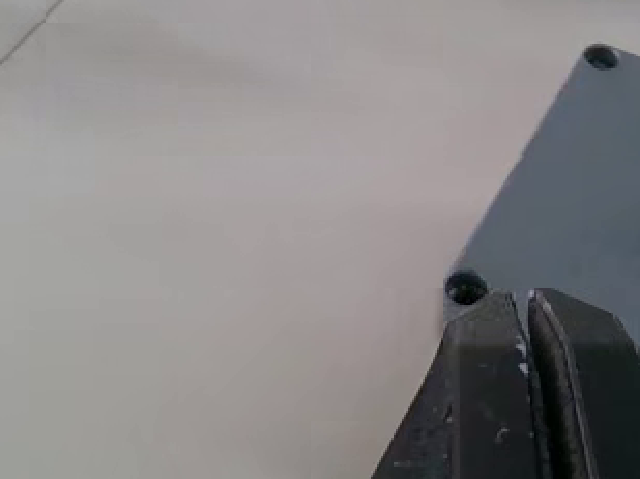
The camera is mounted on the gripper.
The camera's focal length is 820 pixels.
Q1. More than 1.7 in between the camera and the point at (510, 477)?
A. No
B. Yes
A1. B

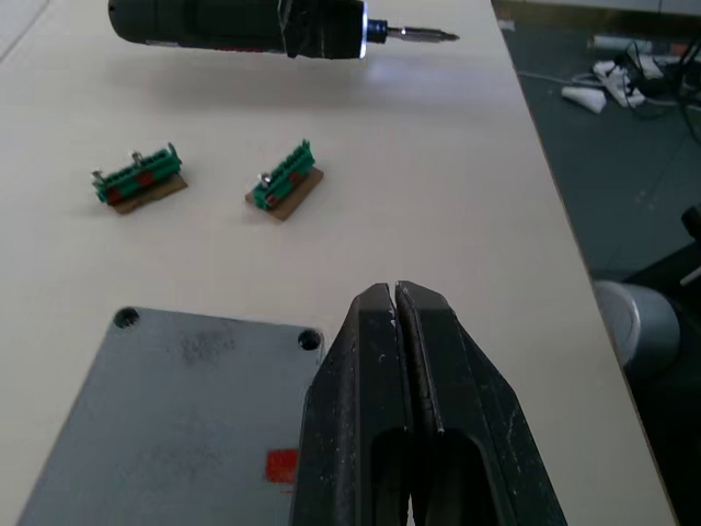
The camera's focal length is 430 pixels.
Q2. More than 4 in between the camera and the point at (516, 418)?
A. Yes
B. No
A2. B

